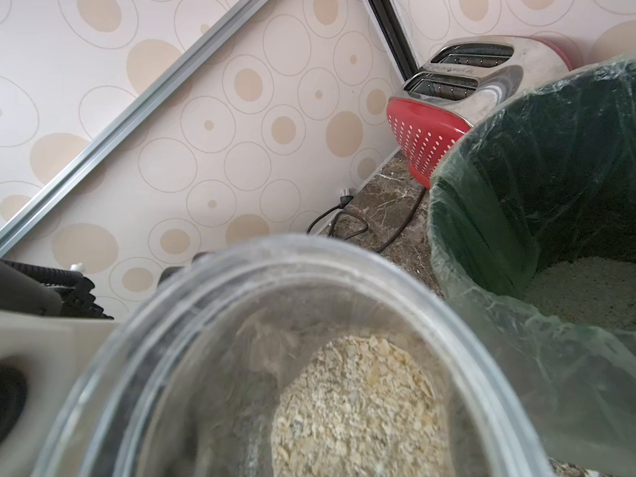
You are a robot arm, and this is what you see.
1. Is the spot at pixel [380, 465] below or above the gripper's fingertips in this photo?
below
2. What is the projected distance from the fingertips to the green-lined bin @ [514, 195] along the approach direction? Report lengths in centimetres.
approximately 22 centimetres
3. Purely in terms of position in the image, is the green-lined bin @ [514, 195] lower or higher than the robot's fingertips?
higher
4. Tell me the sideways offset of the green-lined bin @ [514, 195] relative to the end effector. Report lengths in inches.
7 inches right
